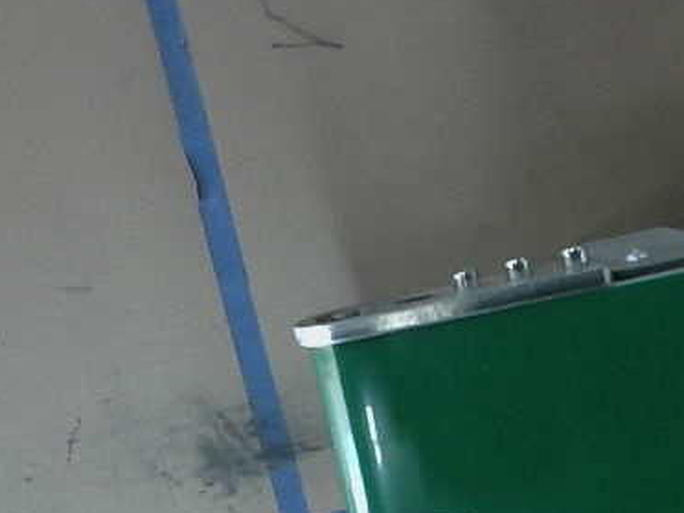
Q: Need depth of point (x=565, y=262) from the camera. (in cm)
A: 22.2 cm.
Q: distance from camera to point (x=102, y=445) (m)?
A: 0.301 m.
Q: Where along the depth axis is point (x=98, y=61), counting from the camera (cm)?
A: 29.2 cm.
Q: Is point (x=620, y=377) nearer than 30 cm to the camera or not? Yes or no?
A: Yes.
